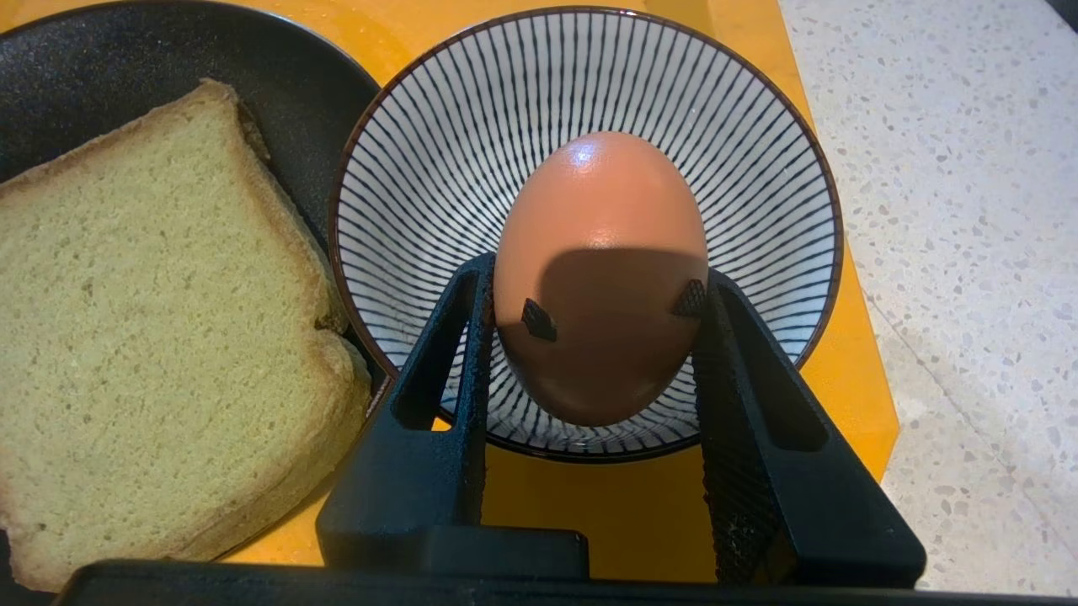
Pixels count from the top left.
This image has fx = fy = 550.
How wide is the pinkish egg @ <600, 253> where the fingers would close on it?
approx. 3.6 centimeters
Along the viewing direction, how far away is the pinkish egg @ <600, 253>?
approx. 9.4 centimeters
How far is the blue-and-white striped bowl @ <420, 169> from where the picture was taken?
approx. 14.9 centimeters
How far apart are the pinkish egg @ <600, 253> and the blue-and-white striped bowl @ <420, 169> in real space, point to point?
approx. 7.5 centimeters
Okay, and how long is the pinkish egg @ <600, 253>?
approx. 6.0 centimeters
